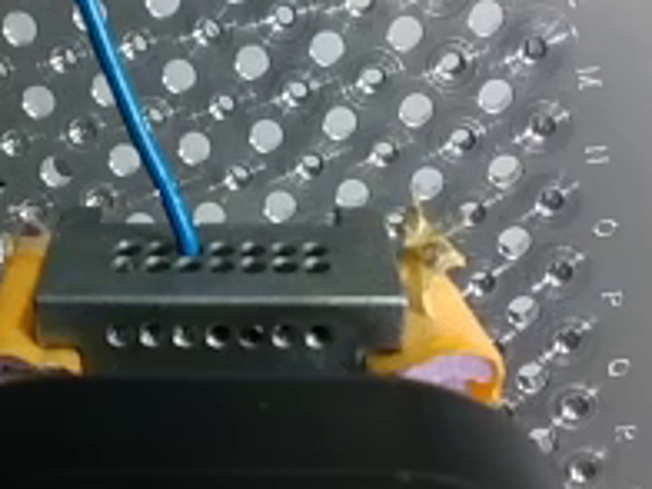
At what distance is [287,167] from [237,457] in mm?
202

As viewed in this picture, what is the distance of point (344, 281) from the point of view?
12.2 cm

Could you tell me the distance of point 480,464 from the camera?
0.083 meters

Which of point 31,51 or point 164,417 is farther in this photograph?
point 31,51

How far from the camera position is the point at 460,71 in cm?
27.0

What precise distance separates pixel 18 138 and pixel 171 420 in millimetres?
212

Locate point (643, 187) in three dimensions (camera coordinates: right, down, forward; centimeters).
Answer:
(8.6, -1.6, 28.4)

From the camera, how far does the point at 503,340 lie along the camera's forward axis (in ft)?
0.985

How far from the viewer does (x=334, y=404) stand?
0.288 feet

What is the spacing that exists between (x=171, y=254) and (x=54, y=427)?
0.044m

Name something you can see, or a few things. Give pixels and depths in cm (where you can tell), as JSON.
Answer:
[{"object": "cable", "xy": [88, 18]}, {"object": "connector", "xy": [214, 287], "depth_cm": 11.9}]

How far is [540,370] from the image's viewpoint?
0.304 m

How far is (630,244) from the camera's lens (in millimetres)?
291

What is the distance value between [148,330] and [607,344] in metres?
0.211

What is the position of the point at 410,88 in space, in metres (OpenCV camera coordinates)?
(0.023, -0.042, 0.271)

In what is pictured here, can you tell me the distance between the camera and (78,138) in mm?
277
